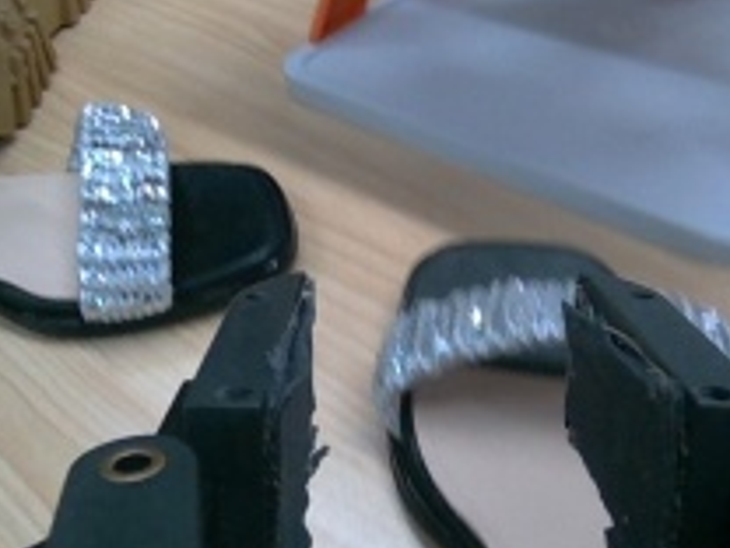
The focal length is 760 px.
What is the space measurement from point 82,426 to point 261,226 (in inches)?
3.61

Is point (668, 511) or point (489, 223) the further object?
point (489, 223)

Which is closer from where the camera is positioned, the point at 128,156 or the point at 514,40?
the point at 128,156

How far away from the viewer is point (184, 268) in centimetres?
26.5

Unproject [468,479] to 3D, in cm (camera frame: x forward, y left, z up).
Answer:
(19.9, -2.7, -5.4)

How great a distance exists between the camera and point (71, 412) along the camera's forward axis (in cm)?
24.7

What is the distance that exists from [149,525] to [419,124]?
286 millimetres

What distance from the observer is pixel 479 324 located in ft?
0.67

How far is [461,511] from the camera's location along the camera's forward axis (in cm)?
19.2

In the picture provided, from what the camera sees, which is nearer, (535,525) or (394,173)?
(535,525)

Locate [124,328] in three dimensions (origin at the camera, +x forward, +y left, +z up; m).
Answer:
(0.272, 0.086, -0.020)

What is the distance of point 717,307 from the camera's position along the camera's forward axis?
25.5 cm

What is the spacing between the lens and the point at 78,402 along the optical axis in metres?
0.25

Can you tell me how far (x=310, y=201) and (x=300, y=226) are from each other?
1.5 cm

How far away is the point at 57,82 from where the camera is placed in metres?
0.41

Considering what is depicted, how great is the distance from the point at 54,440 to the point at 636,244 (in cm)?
21.2

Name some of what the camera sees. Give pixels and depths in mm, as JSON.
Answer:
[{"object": "silver strap", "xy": [496, 321], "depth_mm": 203}]

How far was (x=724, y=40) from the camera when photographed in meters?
0.36
